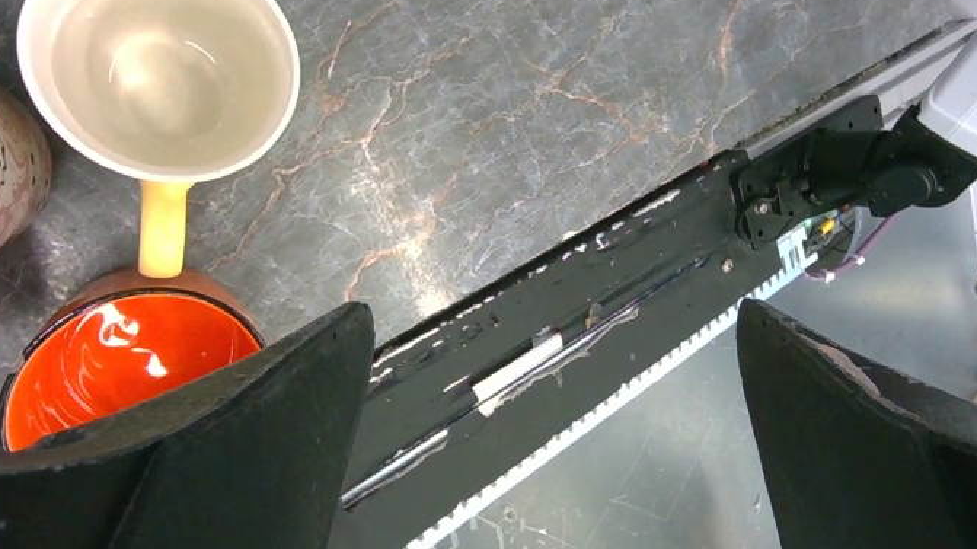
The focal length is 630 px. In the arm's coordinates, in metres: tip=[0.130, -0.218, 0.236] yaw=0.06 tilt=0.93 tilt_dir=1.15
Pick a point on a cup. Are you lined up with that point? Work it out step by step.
Cup: pixel (157, 45)
Spot straight below the gripper: (332, 239)
Error right in the image ≈ -0.077 m
Error up in the image ≈ 0.094 m
Image right, in the arm's axes = (cos(yaw), sin(yaw)) = (cos(0.06), sin(0.06)) = (0.998, 0.060)
Image up, in the arm's axes = (-sin(yaw), cos(yaw)) = (-0.060, 0.998)
Move = error right * image right + error up * image up = -0.077 * (0.998, 0.060) + 0.094 * (-0.060, 0.998) = (-0.082, 0.089) m
Target = tip + move = (0.130, -0.218) + (-0.082, 0.089) = (0.048, -0.129) m
Distance to move = sqrt((-0.082)^2 + 0.089^2) = 0.121 m
Lined up (within 0.02 m)? 0.121 >= 0.02, so no
